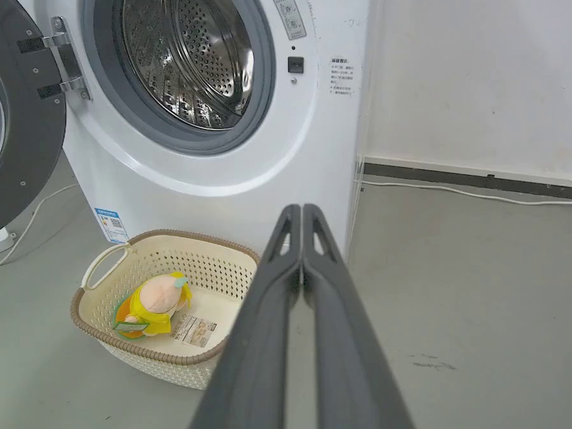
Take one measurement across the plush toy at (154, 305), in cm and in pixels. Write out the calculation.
Physical size ≈ 14.1 cm
Edges: (116, 313), (189, 299)
Size in the image = √((189 − 116)² + (313 − 299)²) = 74 px
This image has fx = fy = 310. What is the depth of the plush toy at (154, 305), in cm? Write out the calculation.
Distance = focal length × physical size ÷ size in the image = 310 × 14.1 ÷ 74 = 59.1 cm
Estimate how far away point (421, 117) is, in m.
0.948
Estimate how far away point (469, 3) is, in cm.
75.9
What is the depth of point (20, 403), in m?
0.527
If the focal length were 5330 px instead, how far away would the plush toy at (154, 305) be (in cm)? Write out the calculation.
Distance = focal length × physical size ÷ size in the image = 5330 × 14.1 ÷ 74 = 1015.6 cm
